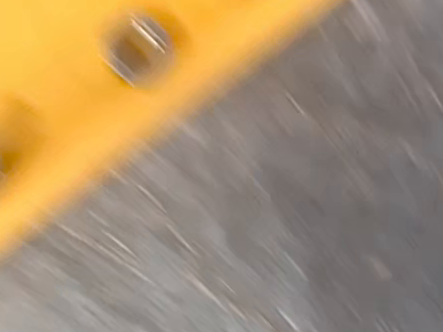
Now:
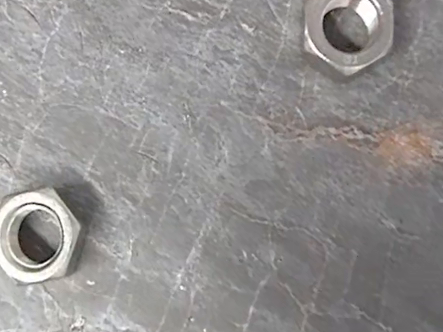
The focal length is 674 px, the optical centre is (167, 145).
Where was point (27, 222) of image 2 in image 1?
out of view
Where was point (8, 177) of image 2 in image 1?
out of view
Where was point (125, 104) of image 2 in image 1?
out of view
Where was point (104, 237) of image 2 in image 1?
out of view
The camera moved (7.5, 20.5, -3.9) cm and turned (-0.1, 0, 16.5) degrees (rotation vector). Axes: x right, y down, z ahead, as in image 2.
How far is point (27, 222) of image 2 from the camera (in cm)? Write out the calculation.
Same point in image 1: out of view, so can't triangulate
Estimated depth ≈ 19.5 cm
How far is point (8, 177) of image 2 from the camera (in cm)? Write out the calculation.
Same point in image 1: out of view, so can't triangulate
Estimated depth ≈ 19.8 cm
